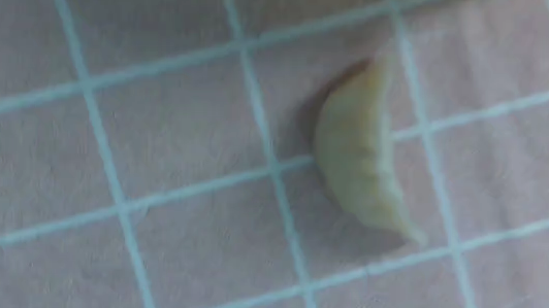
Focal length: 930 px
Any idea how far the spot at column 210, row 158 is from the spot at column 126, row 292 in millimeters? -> About 49 mm.
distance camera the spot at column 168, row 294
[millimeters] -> About 289 mm.
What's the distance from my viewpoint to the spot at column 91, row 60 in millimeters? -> About 281 mm.
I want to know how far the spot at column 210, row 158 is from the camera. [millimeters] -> About 290 mm.
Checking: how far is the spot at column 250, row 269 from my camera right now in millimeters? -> About 294 mm.
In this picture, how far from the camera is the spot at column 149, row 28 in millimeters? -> About 284 mm.
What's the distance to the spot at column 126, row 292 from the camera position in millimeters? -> About 287 mm.
